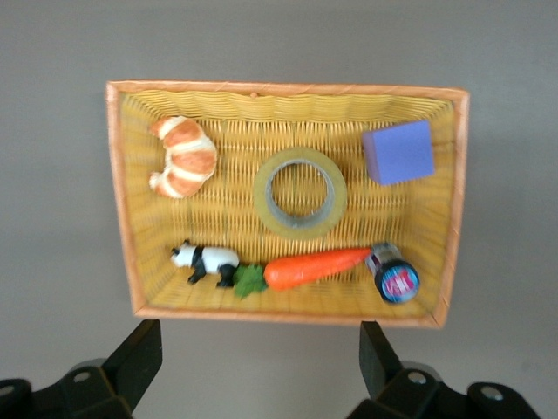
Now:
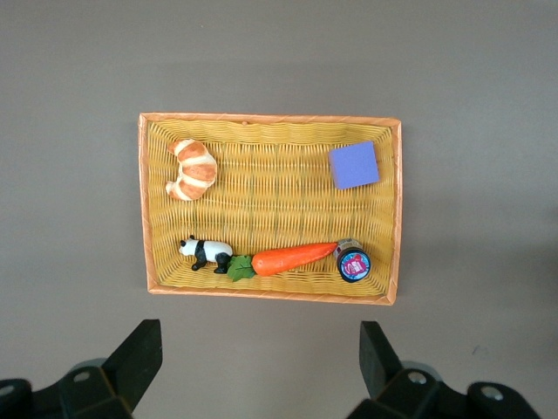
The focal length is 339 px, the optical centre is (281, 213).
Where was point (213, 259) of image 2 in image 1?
[214, 271]
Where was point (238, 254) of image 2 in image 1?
[246, 262]
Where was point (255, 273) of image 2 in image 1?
[268, 287]
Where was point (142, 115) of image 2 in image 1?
[111, 84]
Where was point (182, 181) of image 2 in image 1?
[171, 173]
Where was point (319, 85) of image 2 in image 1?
[351, 40]
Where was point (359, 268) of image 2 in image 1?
[405, 287]
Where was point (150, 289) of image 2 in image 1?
[137, 311]
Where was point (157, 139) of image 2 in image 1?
[134, 116]
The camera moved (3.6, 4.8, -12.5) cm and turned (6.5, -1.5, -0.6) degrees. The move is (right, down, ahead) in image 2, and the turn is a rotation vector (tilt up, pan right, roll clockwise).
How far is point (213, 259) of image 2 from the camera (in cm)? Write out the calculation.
Same point in image 1: (214, 271)
Lens distortion: small
Corrected for the turn = (214, 271) rotated by (-6.5, 1.5, 0.6) degrees = (221, 310)
Disparity in y = 310 − 259 = 51 px
Pixels from centre = 310 − 213 = 97 px
Depth = (focal length × move down − pixels from centre × move ahead) ÷ disparity = (339 × 4.8 − 97 × (-12.5)) ÷ 51 = (1627.2 − (-1212.5)) ÷ 51 = 2839.7 ÷ 51 = 55.7 cm
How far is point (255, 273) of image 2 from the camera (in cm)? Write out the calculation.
Same point in image 1: (268, 287)
Lens distortion: small
Corrected for the turn = (268, 287) rotated by (-6.5, 1.5, 0.6) degrees = (276, 328)
Disparity in y = 328 − 273 = 55 px
Pixels from centre = 328 − 213 = 115 px
Depth = (focal length × move down − pixels from centre × move ahead) ÷ disparity = (339 × 4.8 − 115 × (-12.5)) ÷ 55 = (1627.2 − (-1437.5)) ÷ 55 = 3064.7 ÷ 55 = 55.7 cm
